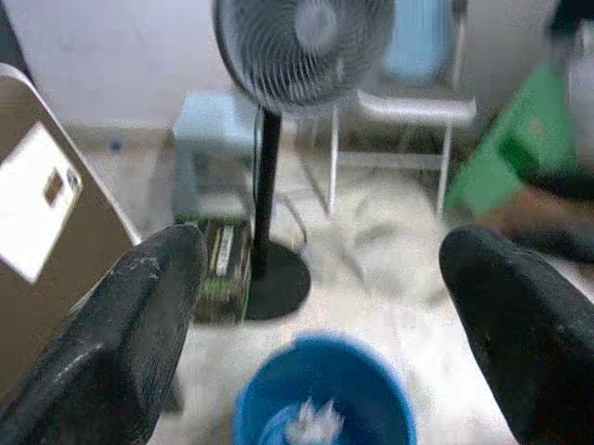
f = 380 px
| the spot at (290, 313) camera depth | 93cm. |
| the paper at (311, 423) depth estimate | 76cm. |
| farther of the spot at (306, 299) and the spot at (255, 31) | The spot at (306, 299). |
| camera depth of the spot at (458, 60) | 121cm. |
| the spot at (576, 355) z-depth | 6cm. |
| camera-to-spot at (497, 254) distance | 8cm. |
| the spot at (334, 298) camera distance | 100cm. |
